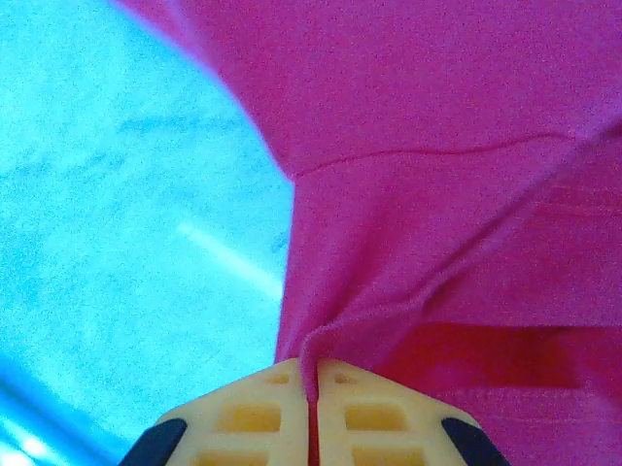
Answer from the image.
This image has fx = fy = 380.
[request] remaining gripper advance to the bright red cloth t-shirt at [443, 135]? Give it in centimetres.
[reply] 8
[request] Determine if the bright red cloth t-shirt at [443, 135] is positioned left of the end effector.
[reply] No.
